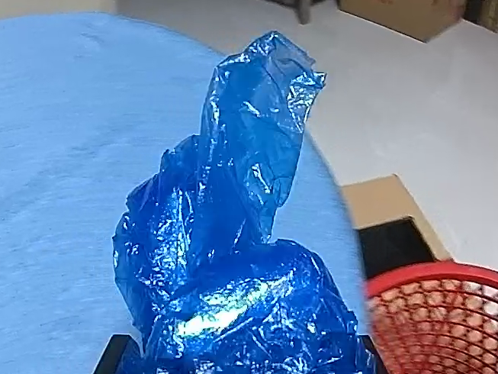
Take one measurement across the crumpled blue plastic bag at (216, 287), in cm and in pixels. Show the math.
Physical span ~ 5.3 cm
Endpoints: (121, 295), (333, 279)
Apparent span = sqrt((333 - 121)**2 + (295 - 279)**2) = 213 px
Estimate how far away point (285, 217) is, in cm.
29.7
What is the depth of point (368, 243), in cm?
49.3
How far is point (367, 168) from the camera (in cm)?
123.1
